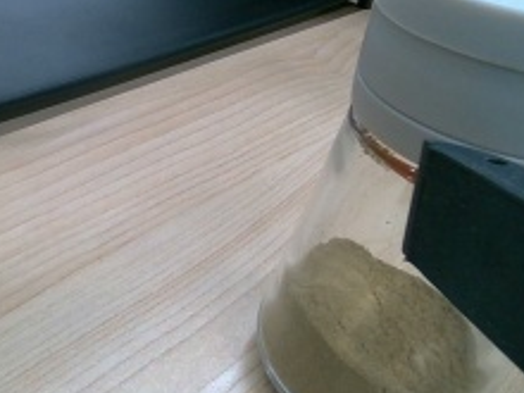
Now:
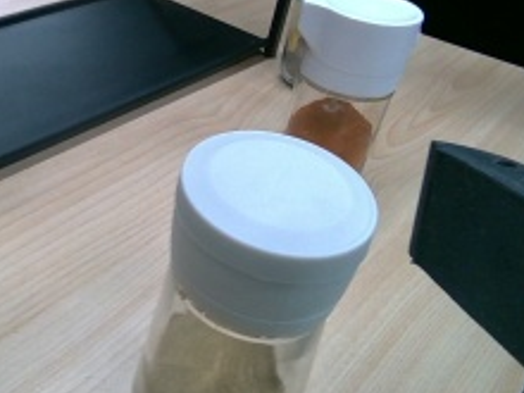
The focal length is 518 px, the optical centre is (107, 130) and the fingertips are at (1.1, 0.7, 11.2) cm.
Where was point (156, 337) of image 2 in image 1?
[297, 256]
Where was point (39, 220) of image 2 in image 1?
[120, 149]
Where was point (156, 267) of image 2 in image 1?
[263, 202]
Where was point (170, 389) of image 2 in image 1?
[322, 315]
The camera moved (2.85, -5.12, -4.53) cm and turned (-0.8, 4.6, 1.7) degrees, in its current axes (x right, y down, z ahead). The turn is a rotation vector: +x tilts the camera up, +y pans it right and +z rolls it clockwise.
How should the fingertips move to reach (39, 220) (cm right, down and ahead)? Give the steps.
Match in image 1: (120, 149)
Lens distortion: small
With the camera's turn undone = (120, 149) rotated by (0.8, -4.6, -1.7) degrees = (79, 142)
Parallax in y = 142 - 220 = -78 px
Pixels from centre = 142 - 130 = 12 px
Depth = (focal length * move down - pixels from centre * move ahead) / parallax = (518 * (-5.12) - 12 * (-4.53)) / (-78) = (-2652.16 - (-54.36)) / (-78) = -2597.8 / (-78) = 33.3 cm
Right of the camera = (x - centre x) * depth / focal length = (39 - 107) * 33.3 / 518 = -4.4 cm
Down from the camera = (y - centre y) * depth / focal length = (220 - 130) * 33.3 / 518 = 5.8 cm
From the fingertips = (right, down, depth) - fingertips = (-4.4, 5.8, 33.3) - (1.1, 0.7, 11.2) = (-5.5, 5.1, 22.1) cm
If I closed now, would that point be between the fingertips? no
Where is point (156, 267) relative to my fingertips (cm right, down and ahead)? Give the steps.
Match in image 1: (263, 202)
Lens distortion: small
With the camera's turn undone = (263, 202) rotated by (0.8, -4.6, -1.7) degrees = (220, 189)
Parallax in y = 189 - 267 = -78 px
Pixels from centre = 189 - 130 = 59 px
Depth = (focal length * move down - pixels from centre * move ahead) / parallax = (518 * (-5.12) - 59 * (-4.53)) / (-78) = (-2652.16 - (-267.27)) / (-78) = -2384.89 / (-78) = 30.6 cm
Right of the camera = (x - centre x) * depth / focal length = (156 - 107) * 30.6 / 518 = 2.9 cm
Down from the camera = (y - centre y) * depth / focal length = (267 - 130) * 30.6 / 518 = 8.1 cm
From the fingertips = (right, down, depth) - fingertips = (2.9, 8.1, 30.6) - (1.1, 0.7, 11.2) = (1.8, 7.4, 19.4) cm
If I closed now, would that point be between the fingertips? no
